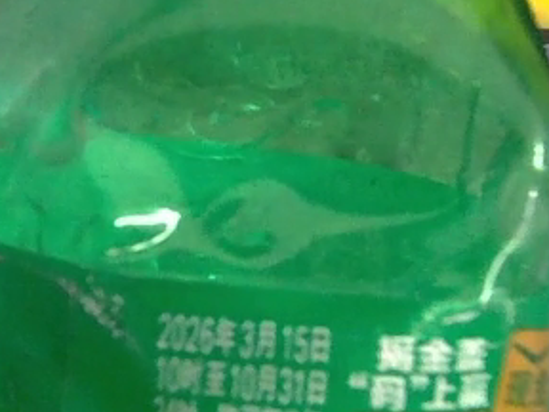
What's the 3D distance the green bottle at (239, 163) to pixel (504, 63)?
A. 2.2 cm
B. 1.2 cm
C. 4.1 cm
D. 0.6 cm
A.
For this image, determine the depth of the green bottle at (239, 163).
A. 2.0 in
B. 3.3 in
A.
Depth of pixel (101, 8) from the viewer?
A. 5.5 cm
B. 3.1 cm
A.
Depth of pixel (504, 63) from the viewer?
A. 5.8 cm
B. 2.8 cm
A.
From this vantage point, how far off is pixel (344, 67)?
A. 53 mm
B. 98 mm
A.
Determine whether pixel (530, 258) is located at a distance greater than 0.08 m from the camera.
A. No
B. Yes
A.
